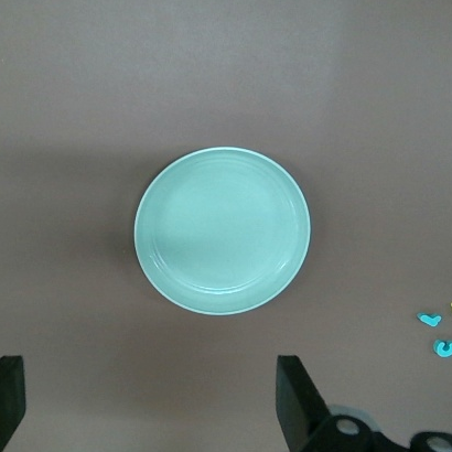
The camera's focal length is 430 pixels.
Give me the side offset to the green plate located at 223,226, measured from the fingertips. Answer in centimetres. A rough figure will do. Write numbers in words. six centimetres to the right
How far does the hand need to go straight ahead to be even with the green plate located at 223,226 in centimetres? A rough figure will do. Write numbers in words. thirty-three centimetres
